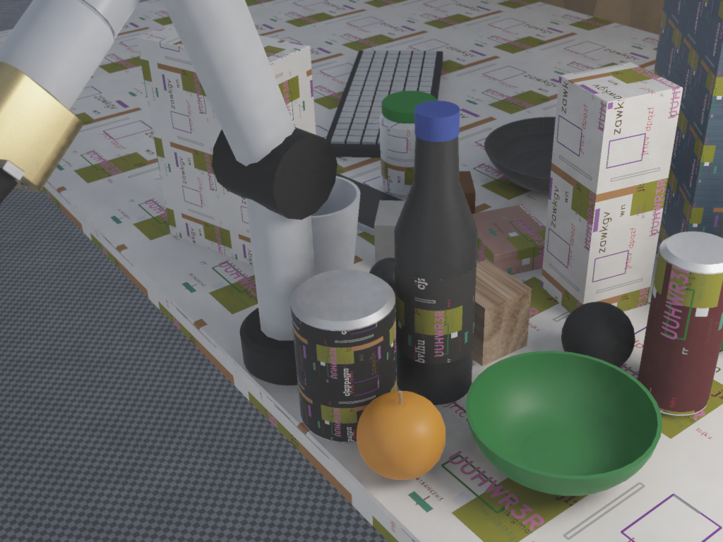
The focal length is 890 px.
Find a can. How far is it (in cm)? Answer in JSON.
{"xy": [342, 348], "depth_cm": 60.7}
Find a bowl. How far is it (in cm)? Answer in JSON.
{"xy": [563, 421], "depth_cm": 66.3}
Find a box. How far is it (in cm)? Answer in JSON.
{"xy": [608, 184], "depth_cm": 70.6}
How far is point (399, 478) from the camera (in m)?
0.61
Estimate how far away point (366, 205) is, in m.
0.95
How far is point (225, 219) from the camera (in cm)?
86.5
